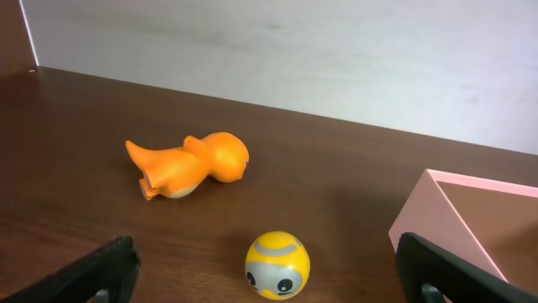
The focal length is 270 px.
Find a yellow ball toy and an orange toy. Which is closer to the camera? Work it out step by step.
Yellow ball toy: pixel (277, 264), depth ≈ 22.5 cm
Orange toy: pixel (174, 167), depth ≈ 30.4 cm
Comparison: 22.5 < 30.4
Answer: yellow ball toy
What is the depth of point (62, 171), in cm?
34.7
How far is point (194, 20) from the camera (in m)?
0.552
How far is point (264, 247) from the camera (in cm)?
23.2
